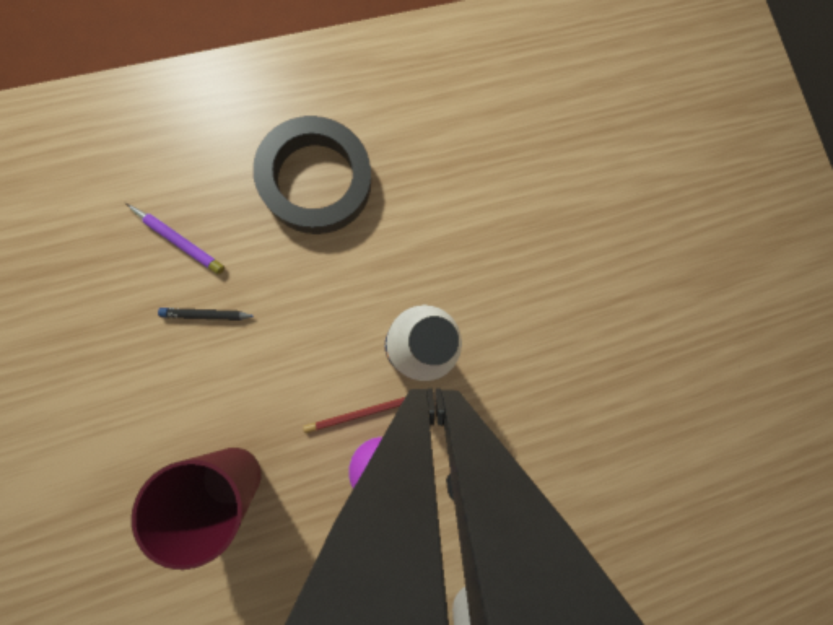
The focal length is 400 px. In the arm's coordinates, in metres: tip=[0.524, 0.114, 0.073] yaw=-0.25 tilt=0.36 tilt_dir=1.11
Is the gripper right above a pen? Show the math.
Pen: at (202, 314)
Spot straight below the gripper: (403, 373)
Gap right in the picture ≈ -0.183 m
Gap up in the picture ≈ 0.044 m
Picture right, in the arm's axes = (cos(yaw), sin(yaw)) = (cos(-0.25), sin(-0.25)) = (0.969, -0.247)
Picture up, in the arm's axes = (-sin(yaw), cos(yaw)) = (0.247, 0.969)
Move = gap right × picture right + gap up × picture up = -0.183 × (0.969, -0.247) + 0.044 × (0.247, 0.969) = (-0.166, 0.088) m
Target = tip + move = (0.524, 0.114) + (-0.166, 0.088) = (0.358, 0.202) m
Length of the move = √((-0.166)² + 0.088²) = 0.188 m
Lined up (within 0.02 m)? 0.188 ≥ 0.02, so no
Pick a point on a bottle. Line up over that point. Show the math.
Bottle: at (423, 344)
Spot straight below the gripper: (403, 373)
Gap right in the picture ≈ 0.008 m
Gap up in the picture ≈ 0.020 m
Picture right, in the arm's axes = (cos(yaw), sin(yaw)) = (cos(-0.25), sin(-0.25)) = (0.969, -0.247)
Picture up, in the arm's axes = (-sin(yaw), cos(yaw)) = (0.247, 0.969)
Move = gap right × picture right + gap up × picture up = 0.008 × (0.969, -0.247) + 0.020 × (0.247, 0.969) = (0.013, 0.017) m
Target = tip + move = (0.524, 0.114) + (0.013, 0.017) = (0.537, 0.131) m
Length of the move = √(0.013² + 0.017²) = 0.021 m
Lined up before moving (within 0.02 m)? 0.021 ≥ 0.02, so no
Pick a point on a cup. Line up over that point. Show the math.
Cup: at (194, 508)
Spot straight below the gripper: (403, 373)
Gap right in the picture ≈ -0.167 m
Gap up in the picture ≈ -0.122 m
Picture right, in the arm's axes = (cos(yaw), sin(yaw)) = (cos(-0.25), sin(-0.25)) = (0.969, -0.247)
Picture up, in the arm's axes = (-sin(yaw), cos(yaw)) = (0.247, 0.969)
Move = gap right × picture right + gap up × picture up = -0.167 × (0.969, -0.247) + (-0.122) × (0.247, 0.969) = (-0.192, -0.077) m
Target = tip + move = (0.524, 0.114) + (-0.192, -0.077) = (0.332, 0.037) m
Length of the move = √((-0.192)² + (-0.077)²) = 0.207 m
Lined up before moving (within 0.02 m)? 0.207 ≥ 0.02, so no
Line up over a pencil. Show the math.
Pencil: at (352, 415)
Spot straight below the gripper: (403, 373)
Gap right in the picture ≈ -0.040 m
Gap up in the picture ≈ -0.046 m
Picture right, in the arm's axes = (cos(yaw), sin(yaw)) = (cos(-0.25), sin(-0.25)) = (0.969, -0.247)
Picture up, in the arm's axes = (-sin(yaw), cos(yaw)) = (0.247, 0.969)
Move = gap right × picture right + gap up × picture up = -0.040 × (0.969, -0.247) + (-0.046) × (0.247, 0.969) = (-0.050, -0.035) m
Target = tip + move = (0.524, 0.114) + (-0.050, -0.035) = (0.474, 0.079) m
Length of the move = √((-0.050)² + (-0.035)²) = 0.061 m
Lined up before moving (within 0.02 m)? 0.061 ≥ 0.02, so no
